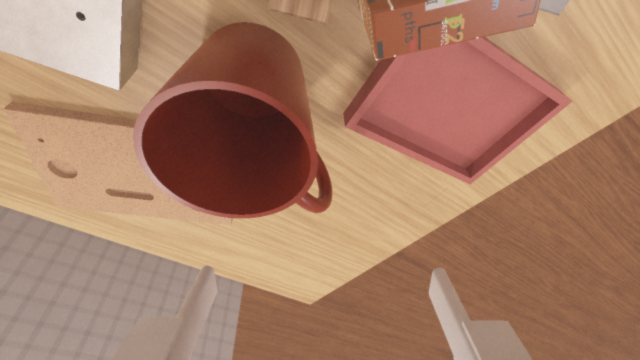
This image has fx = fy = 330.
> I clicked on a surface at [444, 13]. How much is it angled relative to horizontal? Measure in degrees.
0
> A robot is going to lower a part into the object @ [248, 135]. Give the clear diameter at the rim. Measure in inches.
3
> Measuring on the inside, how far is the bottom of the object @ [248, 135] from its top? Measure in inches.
3
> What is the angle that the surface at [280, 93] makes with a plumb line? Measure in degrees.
5
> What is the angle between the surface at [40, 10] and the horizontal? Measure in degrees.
0
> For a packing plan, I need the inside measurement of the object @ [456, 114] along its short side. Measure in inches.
3
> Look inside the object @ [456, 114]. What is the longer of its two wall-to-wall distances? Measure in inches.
4
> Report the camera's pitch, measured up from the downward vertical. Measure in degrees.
45
